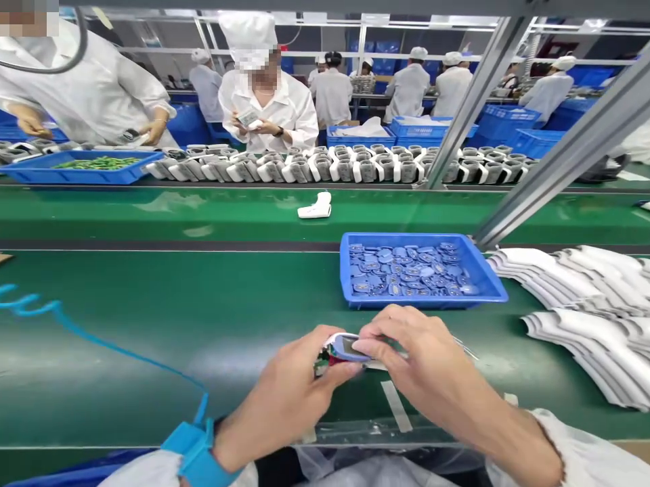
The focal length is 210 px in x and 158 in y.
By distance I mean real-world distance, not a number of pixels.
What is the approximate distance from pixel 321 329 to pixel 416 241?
318 millimetres

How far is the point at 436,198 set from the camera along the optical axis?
2.432 feet

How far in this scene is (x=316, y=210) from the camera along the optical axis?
0.55 meters

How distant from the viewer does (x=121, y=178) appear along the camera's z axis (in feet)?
2.31

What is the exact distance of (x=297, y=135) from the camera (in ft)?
3.40

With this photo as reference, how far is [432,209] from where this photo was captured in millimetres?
790

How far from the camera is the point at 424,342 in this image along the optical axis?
17.1cm

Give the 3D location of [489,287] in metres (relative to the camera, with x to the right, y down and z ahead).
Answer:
(0.270, 0.096, 0.330)

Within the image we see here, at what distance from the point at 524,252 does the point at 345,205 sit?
60.1 centimetres

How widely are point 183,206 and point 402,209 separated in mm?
1287

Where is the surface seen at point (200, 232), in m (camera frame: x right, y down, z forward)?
(-0.816, -0.104, 1.449)

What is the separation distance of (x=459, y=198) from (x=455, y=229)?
0.605 ft

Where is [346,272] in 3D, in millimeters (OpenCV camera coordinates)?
(37, 62, 345)

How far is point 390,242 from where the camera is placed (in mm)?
445

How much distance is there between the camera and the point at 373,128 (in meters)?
1.69

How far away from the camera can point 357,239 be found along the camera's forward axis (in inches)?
16.79
